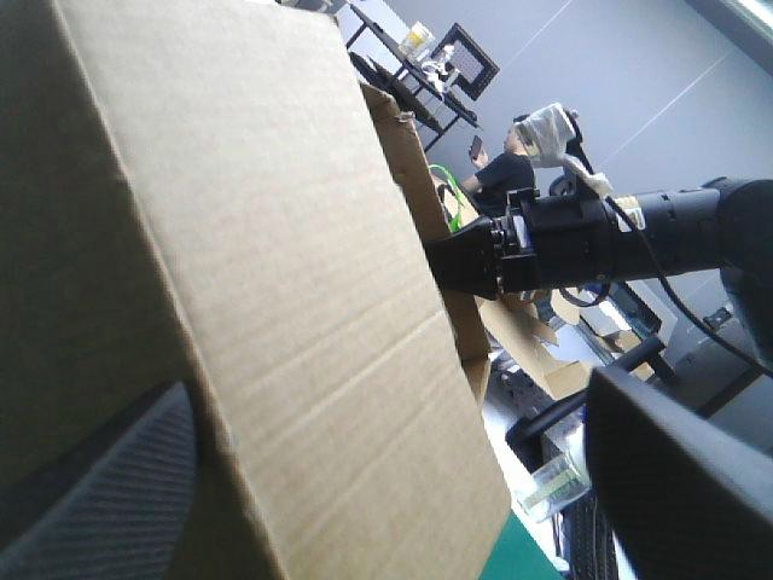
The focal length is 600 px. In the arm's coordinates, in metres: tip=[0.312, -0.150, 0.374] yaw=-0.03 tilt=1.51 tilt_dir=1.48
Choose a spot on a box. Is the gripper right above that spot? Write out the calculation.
Box: at (208, 230)
Where the gripper would land: (299, 493)
Error right in the image ≈ -0.049 m
Error up in the image ≈ 0.026 m
Image right, in the arm's axes = (cos(yaw), sin(yaw)) = (cos(-0.03), sin(-0.03)) = (1.000, -0.030)
Image up, in the arm's axes = (-sin(yaw), cos(yaw)) = (0.030, 1.000)
Move = error right × image right + error up × image up = -0.049 × (1.000, -0.030) + 0.026 × (0.030, 1.000) = (-0.048, 0.027) m
Target = tip + move = (0.312, -0.150) + (-0.048, 0.027) = (0.264, -0.123) m
Distance to move = √((-0.048)² + 0.027²) = 0.055 m
Lined up (within 0.02 m)? 0.055 ≥ 0.02, so no
